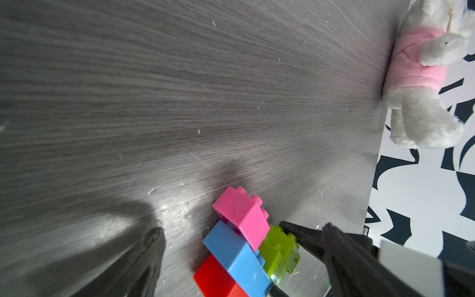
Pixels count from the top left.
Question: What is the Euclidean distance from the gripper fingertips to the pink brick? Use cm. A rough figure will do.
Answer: 2

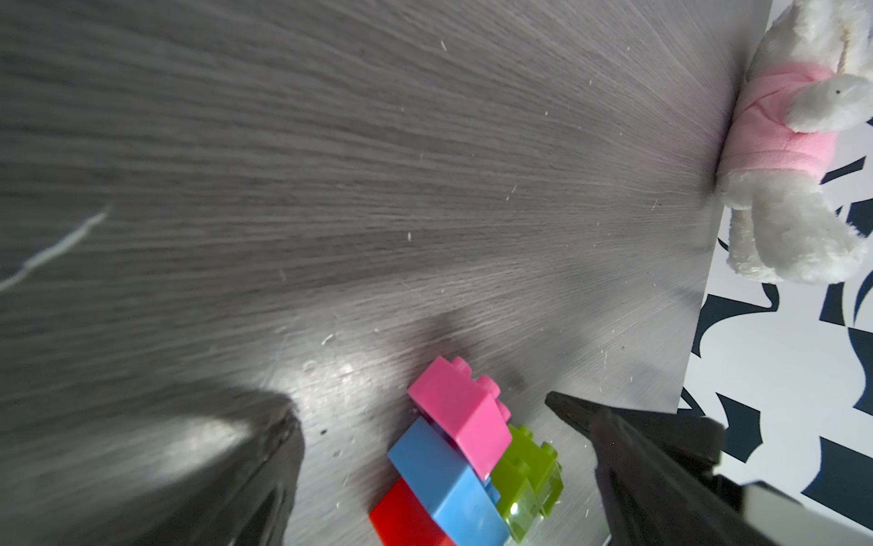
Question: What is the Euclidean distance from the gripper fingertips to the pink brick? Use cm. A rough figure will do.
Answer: 2

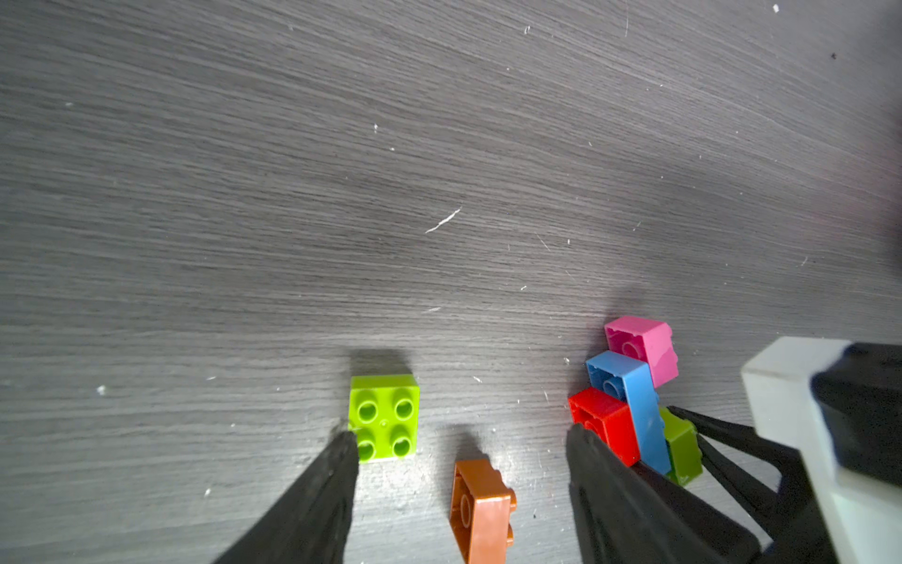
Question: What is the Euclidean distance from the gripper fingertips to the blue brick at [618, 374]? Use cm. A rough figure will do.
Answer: 12

